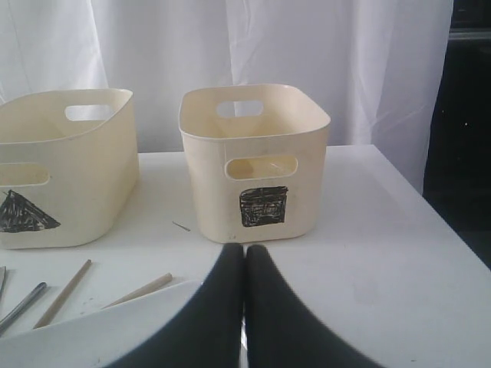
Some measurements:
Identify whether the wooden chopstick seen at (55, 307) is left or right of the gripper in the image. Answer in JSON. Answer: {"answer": "left"}
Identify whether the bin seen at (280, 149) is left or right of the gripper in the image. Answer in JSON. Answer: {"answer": "right"}
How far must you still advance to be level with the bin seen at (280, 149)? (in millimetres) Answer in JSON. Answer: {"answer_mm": 263}
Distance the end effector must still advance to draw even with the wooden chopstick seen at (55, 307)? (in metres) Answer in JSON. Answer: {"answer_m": 0.208}
